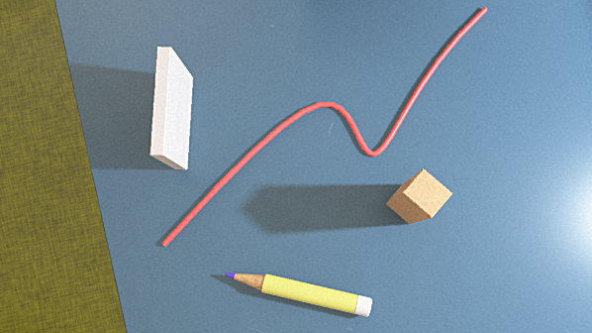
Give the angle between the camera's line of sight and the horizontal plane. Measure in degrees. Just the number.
80
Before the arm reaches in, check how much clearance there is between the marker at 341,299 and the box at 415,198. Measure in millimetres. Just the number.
85
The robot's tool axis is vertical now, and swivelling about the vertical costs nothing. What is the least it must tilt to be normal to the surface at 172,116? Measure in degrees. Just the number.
90
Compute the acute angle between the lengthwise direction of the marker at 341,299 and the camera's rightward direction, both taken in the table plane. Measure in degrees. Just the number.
13
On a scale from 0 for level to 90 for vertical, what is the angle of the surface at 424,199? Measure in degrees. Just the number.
0
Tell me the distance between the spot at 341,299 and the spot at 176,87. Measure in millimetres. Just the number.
256
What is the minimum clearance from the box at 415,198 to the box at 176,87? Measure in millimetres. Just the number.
209
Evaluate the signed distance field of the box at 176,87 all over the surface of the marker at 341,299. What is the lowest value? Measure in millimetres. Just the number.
114
